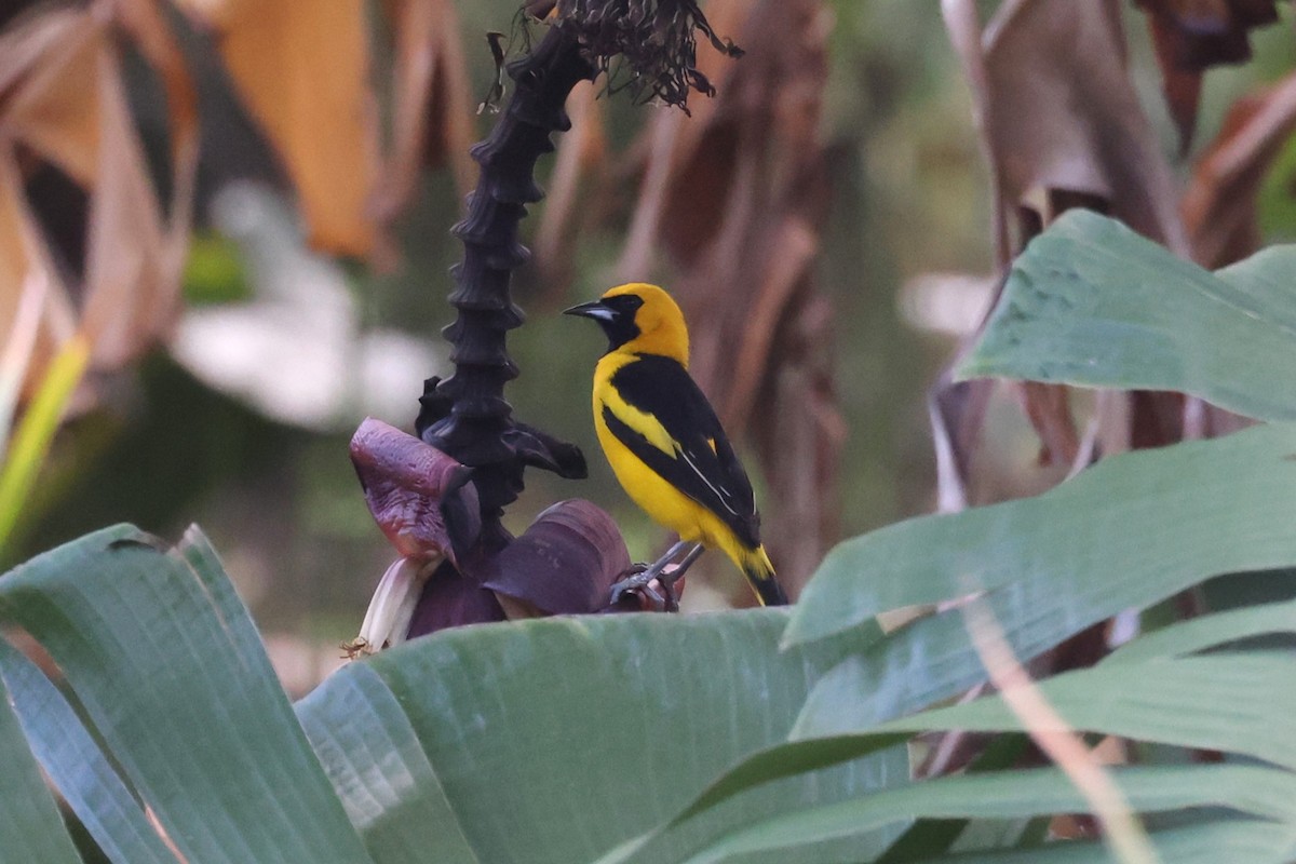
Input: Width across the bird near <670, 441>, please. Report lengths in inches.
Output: 2.3 inches
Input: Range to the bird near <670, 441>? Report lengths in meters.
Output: 1.029 meters
